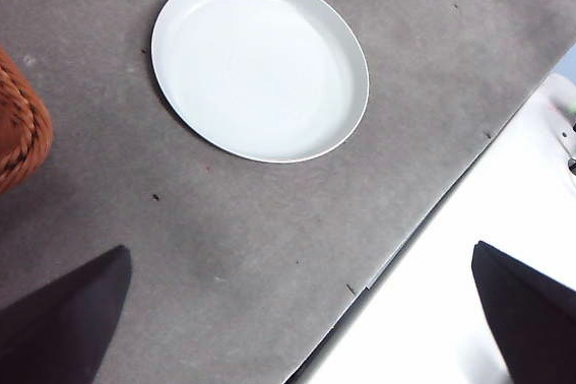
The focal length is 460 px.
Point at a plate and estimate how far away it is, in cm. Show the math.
Location: (260, 64)
Edges: (163, 8), (357, 125)
Size in pixels = √((357 − 163)² + (125 − 8)²) = 227 px
True size ≈ 18.7 cm
Depth = focal length × true size ÷ size in pixels = 460 × 18.7 ÷ 227 = 37.9 cm
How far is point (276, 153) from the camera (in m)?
0.37
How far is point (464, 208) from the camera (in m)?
0.42
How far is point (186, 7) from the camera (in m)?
0.39
